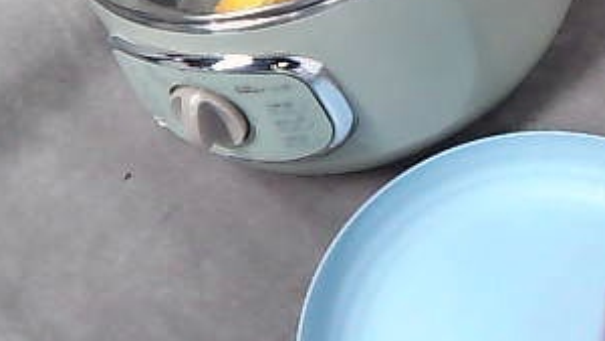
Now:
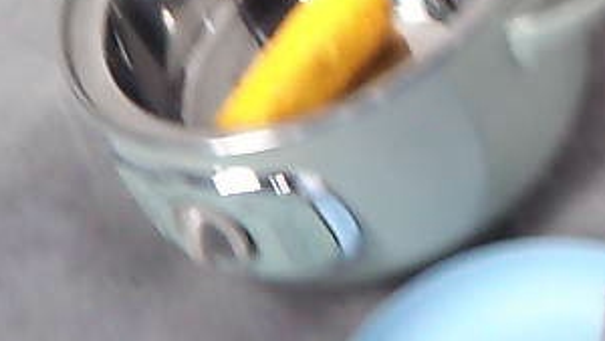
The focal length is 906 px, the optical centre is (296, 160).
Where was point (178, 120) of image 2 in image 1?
[177, 7]
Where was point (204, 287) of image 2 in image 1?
[198, 175]
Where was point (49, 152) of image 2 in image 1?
[41, 52]
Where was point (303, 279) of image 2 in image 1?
[298, 164]
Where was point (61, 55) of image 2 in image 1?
out of view
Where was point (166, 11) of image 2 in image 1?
out of view
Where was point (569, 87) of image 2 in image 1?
out of view
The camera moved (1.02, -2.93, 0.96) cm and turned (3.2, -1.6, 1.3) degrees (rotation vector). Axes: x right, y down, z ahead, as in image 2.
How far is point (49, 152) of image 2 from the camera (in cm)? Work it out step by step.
Match in image 1: (41, 52)
Lens distortion: small
With the camera's turn undone = (41, 52) rotated by (-3.2, 1.6, -1.3) degrees = (67, 109)
Disparity in y = 109 − 152 = -43 px
Pixels from centre = 109 − 160 = -51 px
Depth = (focal length × move down − pixels from centre × move ahead) / disparity = (906 × (-2.93) − (-51) × 0.96) / (-43) = (-2654.58 − (-48.96)) / (-43) = -2605.62 / (-43) = 60.6 cm
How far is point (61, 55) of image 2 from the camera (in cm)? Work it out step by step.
Match in image 1: out of view, so can't triangulate
Depth by eye ≈ 43.6 cm
